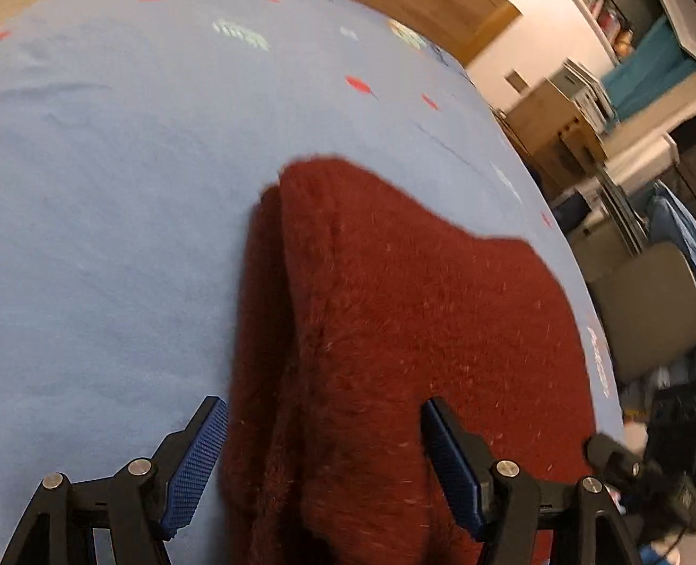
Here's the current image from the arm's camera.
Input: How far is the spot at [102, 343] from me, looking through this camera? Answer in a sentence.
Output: The distance from the camera to the spot at [102, 343] is 13.2 cm.
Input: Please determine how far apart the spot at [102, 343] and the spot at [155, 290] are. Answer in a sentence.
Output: Measured point to point, the spot at [102, 343] and the spot at [155, 290] are 4.4 cm apart.
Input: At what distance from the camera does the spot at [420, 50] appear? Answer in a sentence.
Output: Seen from the camera, the spot at [420, 50] lies at a depth of 109.8 cm.
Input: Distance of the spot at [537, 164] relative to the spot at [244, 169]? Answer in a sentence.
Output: Taking depth into account, the spot at [244, 169] and the spot at [537, 164] are 198.5 cm apart.
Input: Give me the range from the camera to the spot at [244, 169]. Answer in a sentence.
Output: In this image, the depth of the spot at [244, 169] is roughly 25.0 cm.
